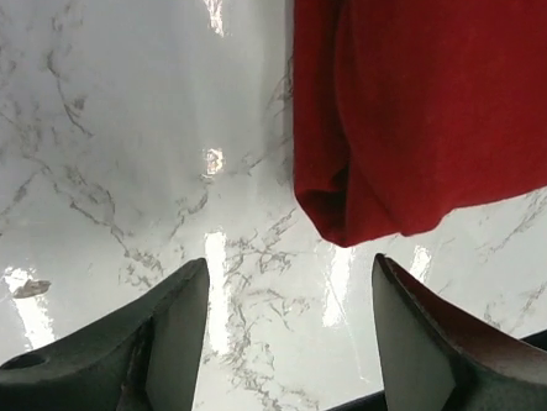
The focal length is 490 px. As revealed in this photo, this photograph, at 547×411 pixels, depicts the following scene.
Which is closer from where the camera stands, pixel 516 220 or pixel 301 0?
pixel 301 0

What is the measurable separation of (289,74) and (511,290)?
8.37 inches

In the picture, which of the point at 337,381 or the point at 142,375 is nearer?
the point at 142,375

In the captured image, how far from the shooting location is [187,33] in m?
0.130

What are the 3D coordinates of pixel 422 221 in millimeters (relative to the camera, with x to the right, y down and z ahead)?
(48, 5, 155)

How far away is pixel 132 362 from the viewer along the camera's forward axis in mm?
82

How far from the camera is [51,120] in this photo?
13.0cm

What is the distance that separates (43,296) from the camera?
0.528ft

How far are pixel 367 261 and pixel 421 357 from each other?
0.123 meters

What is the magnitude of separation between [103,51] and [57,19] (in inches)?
0.49

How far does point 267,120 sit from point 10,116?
0.071 metres

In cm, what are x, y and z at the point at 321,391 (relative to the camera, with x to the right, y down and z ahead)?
(2.7, 10.3, 26.5)

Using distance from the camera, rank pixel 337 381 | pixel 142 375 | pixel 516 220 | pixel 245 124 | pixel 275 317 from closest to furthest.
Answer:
1. pixel 142 375
2. pixel 245 124
3. pixel 275 317
4. pixel 516 220
5. pixel 337 381

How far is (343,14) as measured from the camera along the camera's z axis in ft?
0.429

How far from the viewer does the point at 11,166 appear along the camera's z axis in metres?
0.133

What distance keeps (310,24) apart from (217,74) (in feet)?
0.098

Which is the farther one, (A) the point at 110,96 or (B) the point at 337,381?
(B) the point at 337,381

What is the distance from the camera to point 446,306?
0.333 feet

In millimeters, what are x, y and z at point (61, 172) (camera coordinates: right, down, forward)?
(-60, -9, 139)

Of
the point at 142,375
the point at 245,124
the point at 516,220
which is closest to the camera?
the point at 142,375

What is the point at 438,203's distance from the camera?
152 mm

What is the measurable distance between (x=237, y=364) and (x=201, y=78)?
0.450ft

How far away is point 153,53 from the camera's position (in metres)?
0.130
